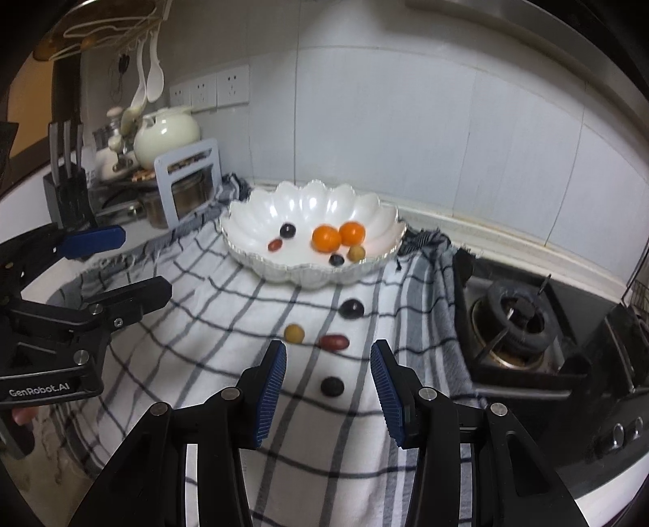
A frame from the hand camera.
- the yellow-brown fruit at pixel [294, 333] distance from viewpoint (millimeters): 264
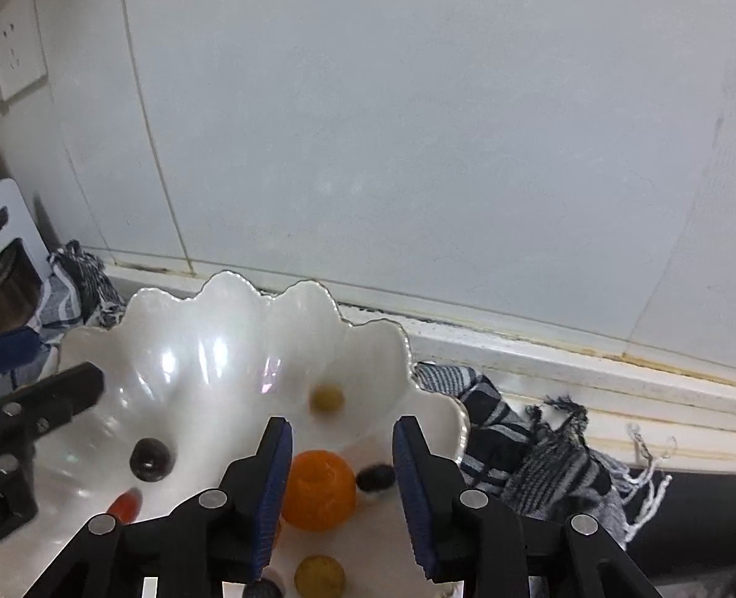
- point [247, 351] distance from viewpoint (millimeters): 250
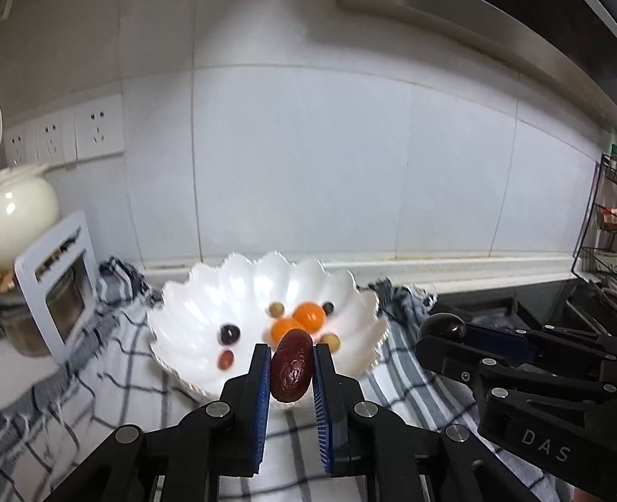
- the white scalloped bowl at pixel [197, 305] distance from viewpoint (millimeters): 392
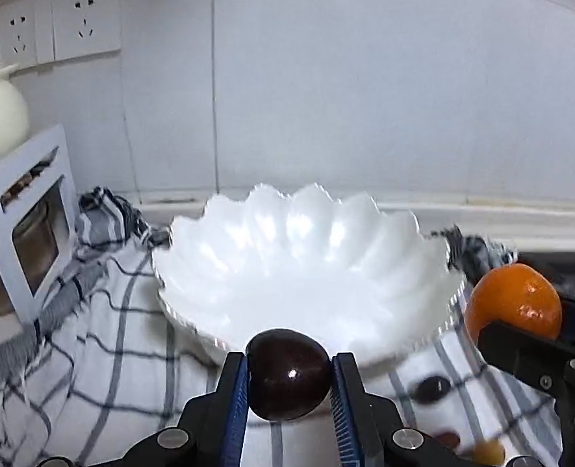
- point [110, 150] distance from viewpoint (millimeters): 463
